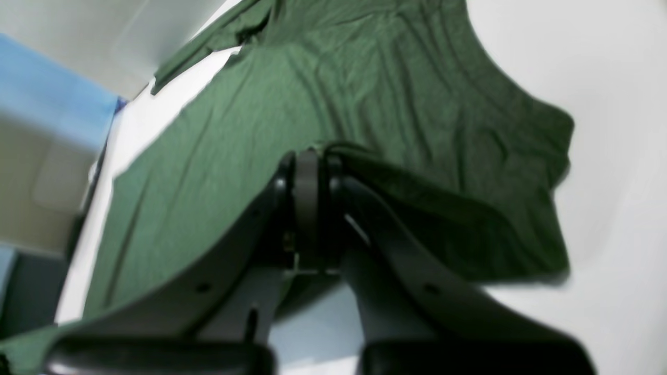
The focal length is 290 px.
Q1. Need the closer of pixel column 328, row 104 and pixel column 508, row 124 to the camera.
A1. Pixel column 508, row 124

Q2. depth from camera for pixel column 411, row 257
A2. 6.7 cm

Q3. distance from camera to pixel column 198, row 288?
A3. 5.7 cm

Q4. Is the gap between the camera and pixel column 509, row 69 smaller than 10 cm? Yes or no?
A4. No

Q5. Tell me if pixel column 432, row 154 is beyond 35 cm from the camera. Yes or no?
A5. No

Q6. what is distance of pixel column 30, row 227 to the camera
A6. 63.0 cm

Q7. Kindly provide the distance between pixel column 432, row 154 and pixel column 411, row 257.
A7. 17.3 cm

